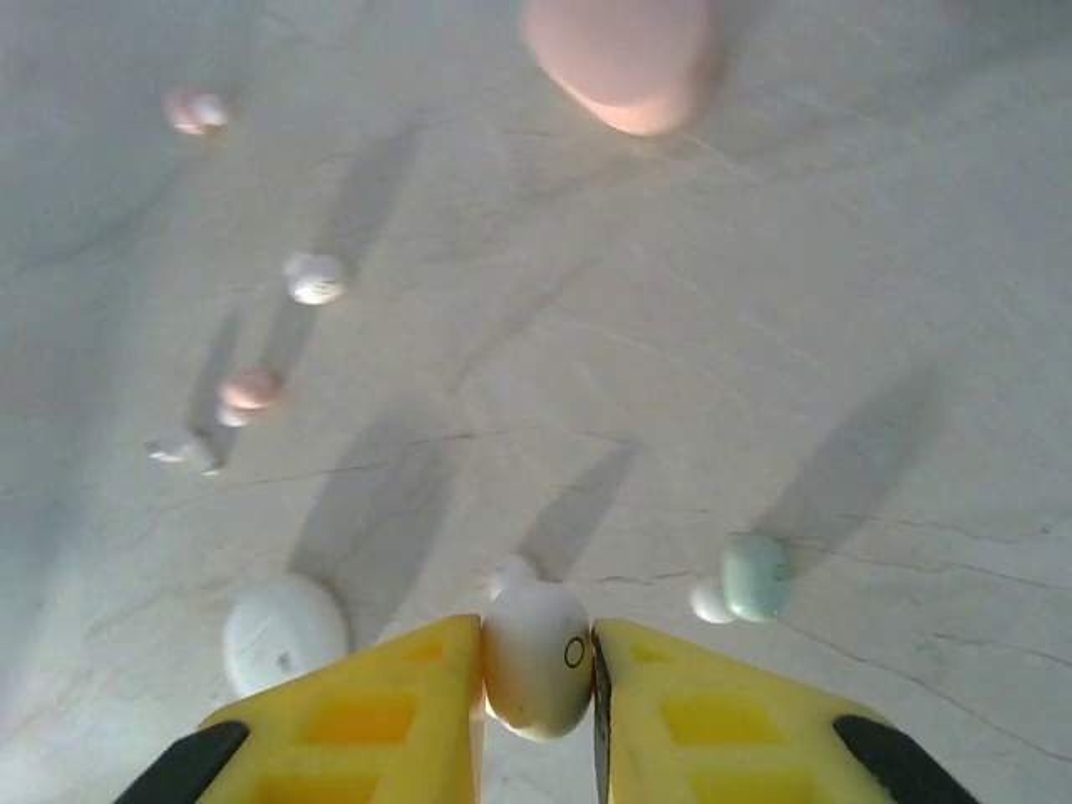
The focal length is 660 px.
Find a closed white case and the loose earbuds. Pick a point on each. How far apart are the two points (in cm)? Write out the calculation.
Closed white case: at (287, 633), depth ≈ 22.3 cm
Loose earbuds: at (314, 277), depth ≈ 23.9 cm
Gap across the image ≈ 12.5 cm
Depth gap = 23.9 − 22.3 = 1.6 cm
Distance = √(gap across the image² + depth gap²) = √(12.5² + 1.6²) = 12.6 cm
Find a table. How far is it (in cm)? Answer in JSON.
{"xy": [871, 335], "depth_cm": 16.6}
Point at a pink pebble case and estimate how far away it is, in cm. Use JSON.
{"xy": [620, 57], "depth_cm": 17.5}
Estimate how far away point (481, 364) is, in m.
0.218
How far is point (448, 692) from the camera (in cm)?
6.9
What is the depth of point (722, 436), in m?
0.181
